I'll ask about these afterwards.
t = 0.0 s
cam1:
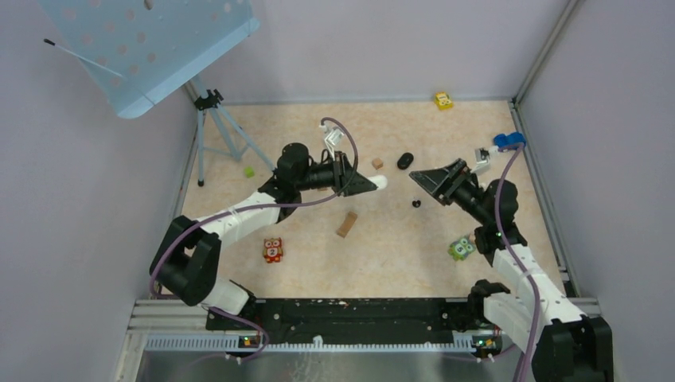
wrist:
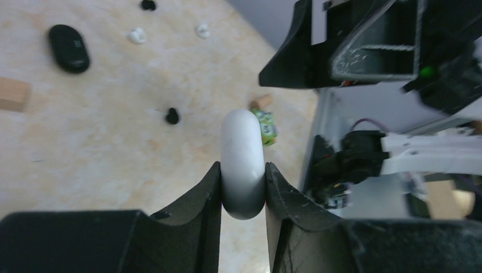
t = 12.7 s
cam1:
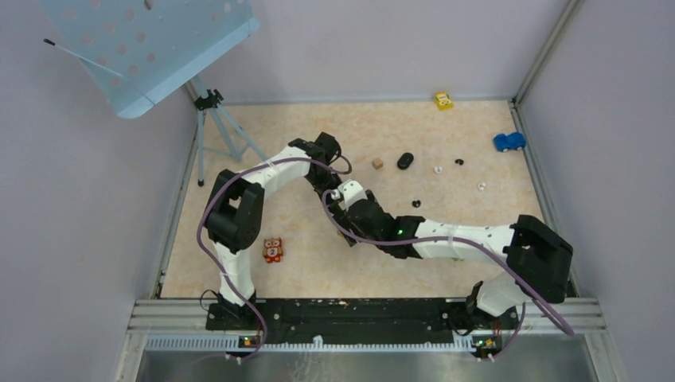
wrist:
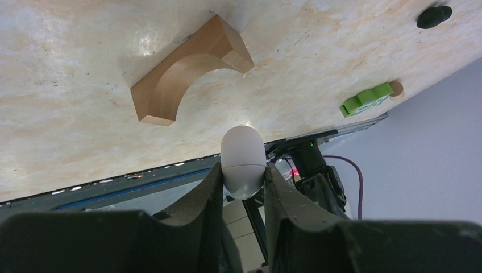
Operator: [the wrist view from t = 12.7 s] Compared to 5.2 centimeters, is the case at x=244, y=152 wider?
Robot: No
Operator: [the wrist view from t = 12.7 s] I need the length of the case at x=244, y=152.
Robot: It comes to about 4 centimeters.
